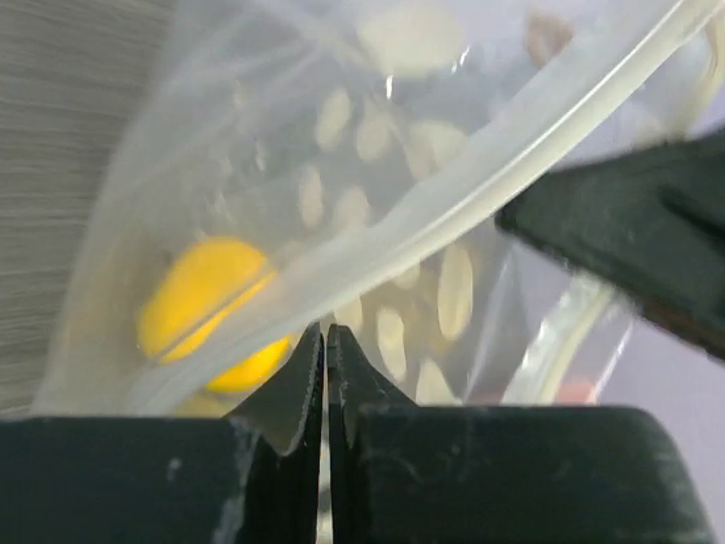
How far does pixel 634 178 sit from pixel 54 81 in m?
0.279

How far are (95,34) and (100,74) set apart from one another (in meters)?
0.023

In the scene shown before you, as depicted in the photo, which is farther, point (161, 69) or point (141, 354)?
point (161, 69)

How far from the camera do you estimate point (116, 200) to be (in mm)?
282

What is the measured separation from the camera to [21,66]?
253 mm

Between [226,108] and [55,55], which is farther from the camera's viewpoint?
[226,108]

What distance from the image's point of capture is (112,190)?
0.281 meters

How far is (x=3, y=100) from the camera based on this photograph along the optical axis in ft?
0.801

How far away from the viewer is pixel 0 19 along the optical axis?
0.815 feet

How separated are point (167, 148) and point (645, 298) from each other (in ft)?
0.905

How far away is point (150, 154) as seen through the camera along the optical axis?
0.993 ft

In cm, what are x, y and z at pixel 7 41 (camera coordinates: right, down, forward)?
(-17.8, -11.5, 24.9)

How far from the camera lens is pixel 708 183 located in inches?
4.97

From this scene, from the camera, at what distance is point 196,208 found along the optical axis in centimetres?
31.9

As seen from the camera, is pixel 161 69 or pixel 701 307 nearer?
pixel 701 307

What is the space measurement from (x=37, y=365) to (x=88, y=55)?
17.1 cm

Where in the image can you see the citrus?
(207, 312)

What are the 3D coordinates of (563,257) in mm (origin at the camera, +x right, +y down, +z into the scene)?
(49, -4, 128)
